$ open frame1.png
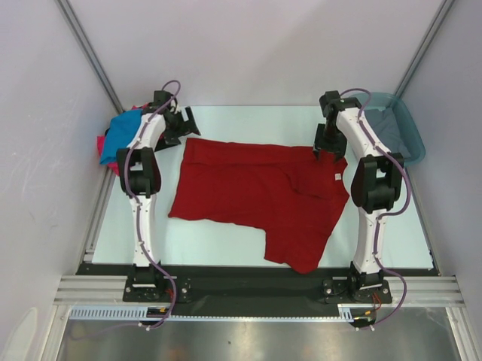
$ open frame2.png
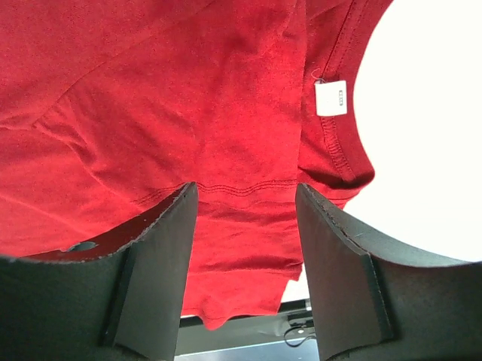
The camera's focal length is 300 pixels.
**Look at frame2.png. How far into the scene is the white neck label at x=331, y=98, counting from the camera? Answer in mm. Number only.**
221

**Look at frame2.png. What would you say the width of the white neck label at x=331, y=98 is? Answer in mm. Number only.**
25

